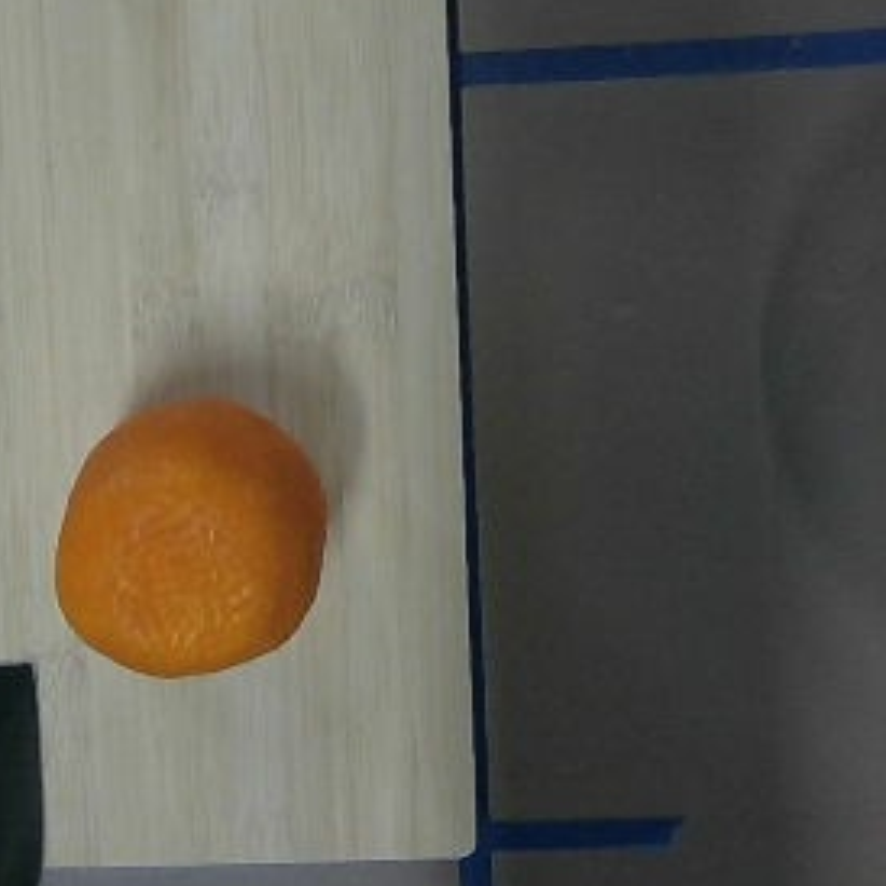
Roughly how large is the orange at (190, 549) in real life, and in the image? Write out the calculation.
True size ≈ 7.0 cm
Endpoints: (190, 402), (190, 674)
Size in the image = 674 − 402 = 272 px
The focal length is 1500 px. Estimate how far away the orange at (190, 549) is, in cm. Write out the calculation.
Distance = focal length × true size ÷ size in the image = 1500 × 7.0 ÷ 272 = 38.6 cm
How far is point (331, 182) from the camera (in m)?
0.428
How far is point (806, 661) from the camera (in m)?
0.451
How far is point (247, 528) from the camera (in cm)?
37.5
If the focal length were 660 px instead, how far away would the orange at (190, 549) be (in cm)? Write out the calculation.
Distance = focal length × true size ÷ size in the image = 660 × 7.0 ÷ 272 = 17.0 cm
